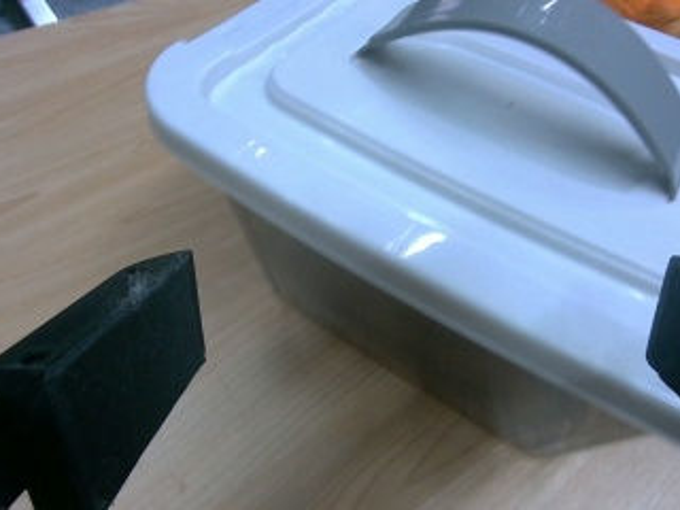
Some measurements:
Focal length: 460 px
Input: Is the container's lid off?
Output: No, it's on
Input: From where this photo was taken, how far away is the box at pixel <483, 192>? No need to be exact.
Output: 14 cm from the camera.
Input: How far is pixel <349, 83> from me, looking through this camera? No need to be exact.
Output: Pixel <349, 83> sits about 17 cm away.
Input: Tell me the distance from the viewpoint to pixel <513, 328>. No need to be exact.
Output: 12 cm from the camera.
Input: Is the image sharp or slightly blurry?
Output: Slightly blurry
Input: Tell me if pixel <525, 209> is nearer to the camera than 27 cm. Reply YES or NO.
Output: YES.
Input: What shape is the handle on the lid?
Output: A curved arch
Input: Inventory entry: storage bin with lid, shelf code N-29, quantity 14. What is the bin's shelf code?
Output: The bin's shelf code is N-29.
